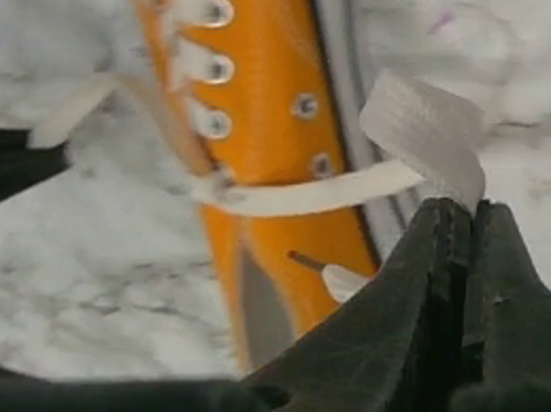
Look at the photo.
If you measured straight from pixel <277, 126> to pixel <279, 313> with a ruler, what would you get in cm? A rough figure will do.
About 7 centimeters

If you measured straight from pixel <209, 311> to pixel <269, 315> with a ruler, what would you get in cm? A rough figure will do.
About 12 centimeters

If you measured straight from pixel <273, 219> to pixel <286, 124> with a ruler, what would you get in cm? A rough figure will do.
About 3 centimeters

